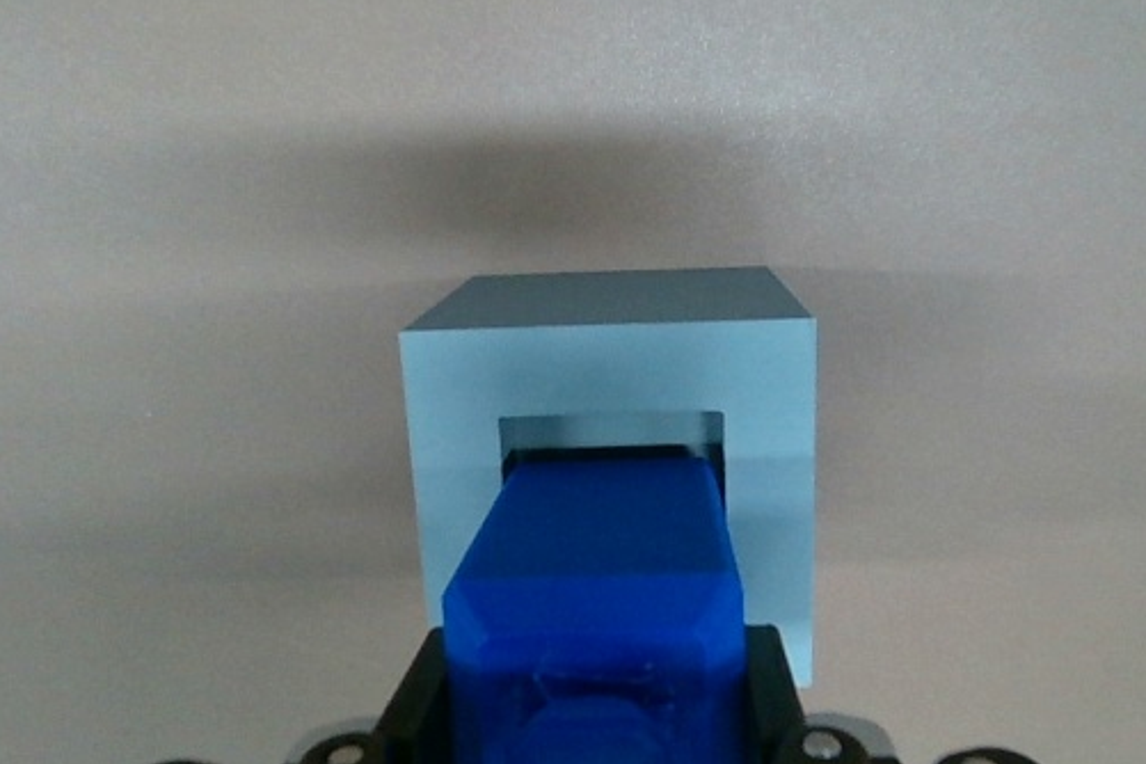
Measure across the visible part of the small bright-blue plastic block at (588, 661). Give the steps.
Real span: about 4.4 cm
Edges: (450, 668), (743, 654)
Span in the image = sqrt((743 - 450)^2 + (668 - 654)^2) = 293 px
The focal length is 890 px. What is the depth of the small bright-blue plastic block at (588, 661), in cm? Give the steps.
Distance = focal length * real span / span in the image = 890 * 4.4 / 293 = 13.4 cm
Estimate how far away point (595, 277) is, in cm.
25.3
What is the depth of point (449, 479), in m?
0.197
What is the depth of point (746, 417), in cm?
19.4
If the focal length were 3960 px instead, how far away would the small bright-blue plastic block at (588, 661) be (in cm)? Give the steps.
Distance = focal length * real span / span in the image = 3960 * 4.4 / 293 = 59.5 cm
